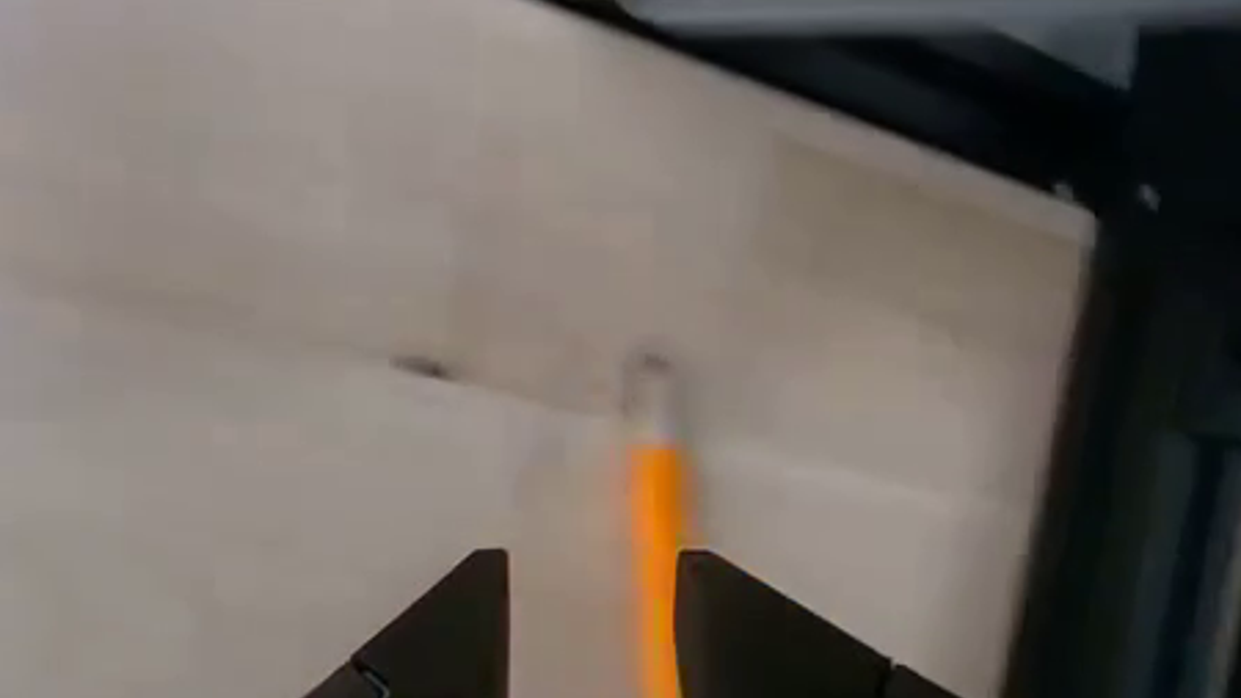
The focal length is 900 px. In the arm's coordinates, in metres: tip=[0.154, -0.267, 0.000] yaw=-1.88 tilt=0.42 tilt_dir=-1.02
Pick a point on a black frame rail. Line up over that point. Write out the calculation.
Black frame rail: pixel (1143, 492)
Spot straight below the gripper: (562, 570)
Gap right in the picture ~ 0.102 m
Gap up in the picture ~ 0.009 m
Picture right, in the arm's axes = (cos(yaw), sin(yaw)) = (cos(-1.88), sin(-1.88)) = (-0.304, -0.953)
Picture up, in the arm's axes = (-sin(yaw), cos(yaw)) = (0.953, -0.304)
Move = gap right * picture right + gap up * picture up = 0.102 * (-0.304, -0.953) + 0.009 * (0.953, -0.304) = (-0.022, -0.100) m
Goal = tip + move = (0.154, -0.267) + (-0.022, -0.100) = (0.132, -0.367) m
Distance to move = sqrt((-0.022)**2 + (-0.100)**2) = 0.102 m
Lined up already (within 0.02 m)? 0.102 >= 0.02, so no
